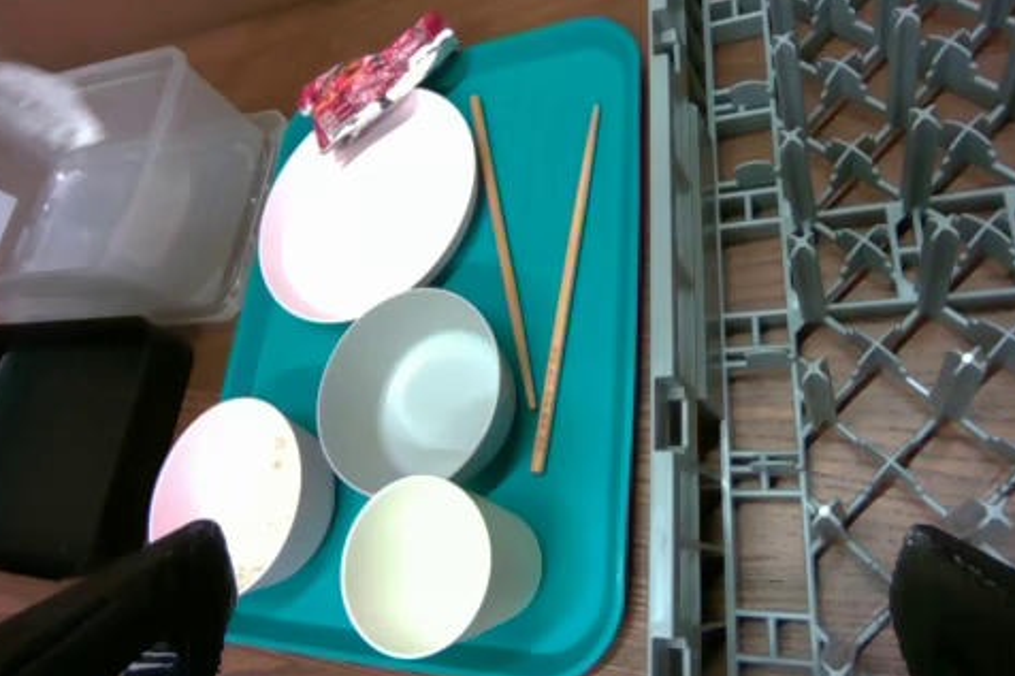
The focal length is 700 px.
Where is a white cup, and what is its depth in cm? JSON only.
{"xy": [440, 553], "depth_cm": 30.8}
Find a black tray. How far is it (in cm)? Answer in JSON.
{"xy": [37, 446], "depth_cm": 56.6}
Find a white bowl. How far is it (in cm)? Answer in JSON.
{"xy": [246, 478], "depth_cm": 45.3}
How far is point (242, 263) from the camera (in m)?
0.55
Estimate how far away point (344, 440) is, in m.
0.40
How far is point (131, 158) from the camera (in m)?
0.64
